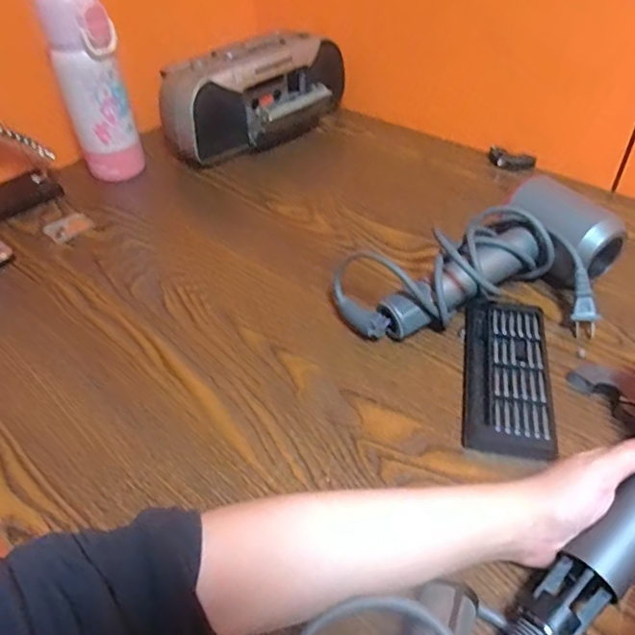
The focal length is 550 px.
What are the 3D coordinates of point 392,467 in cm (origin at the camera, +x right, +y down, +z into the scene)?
(5.4, 10.9, 39.8)

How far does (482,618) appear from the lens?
0.316 meters

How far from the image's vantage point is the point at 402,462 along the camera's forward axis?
1.315ft

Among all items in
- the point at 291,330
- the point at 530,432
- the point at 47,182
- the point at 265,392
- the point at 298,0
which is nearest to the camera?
the point at 530,432

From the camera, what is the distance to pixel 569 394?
17.28 inches

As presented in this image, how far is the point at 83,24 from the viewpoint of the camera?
0.555m

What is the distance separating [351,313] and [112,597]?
0.316 metres

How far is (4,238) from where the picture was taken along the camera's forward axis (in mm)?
621

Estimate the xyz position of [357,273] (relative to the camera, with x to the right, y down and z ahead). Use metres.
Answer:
(0.040, -0.043, 0.540)

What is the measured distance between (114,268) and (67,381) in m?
0.145

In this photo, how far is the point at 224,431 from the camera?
427 millimetres

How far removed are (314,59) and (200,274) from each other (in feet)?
1.200

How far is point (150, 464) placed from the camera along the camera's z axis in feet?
1.340

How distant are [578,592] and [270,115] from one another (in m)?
0.582

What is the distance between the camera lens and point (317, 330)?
1.641 feet

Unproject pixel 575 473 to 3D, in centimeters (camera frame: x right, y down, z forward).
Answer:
(15.1, 9.1, 31.8)

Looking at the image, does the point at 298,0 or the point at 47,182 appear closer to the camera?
the point at 47,182

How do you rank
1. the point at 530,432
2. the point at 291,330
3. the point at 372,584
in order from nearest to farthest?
the point at 372,584, the point at 530,432, the point at 291,330

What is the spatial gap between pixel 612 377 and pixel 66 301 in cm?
49.4

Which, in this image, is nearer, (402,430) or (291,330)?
(402,430)

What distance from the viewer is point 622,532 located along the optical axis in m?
0.311

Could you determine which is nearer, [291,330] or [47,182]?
[291,330]

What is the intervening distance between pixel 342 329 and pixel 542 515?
0.784ft
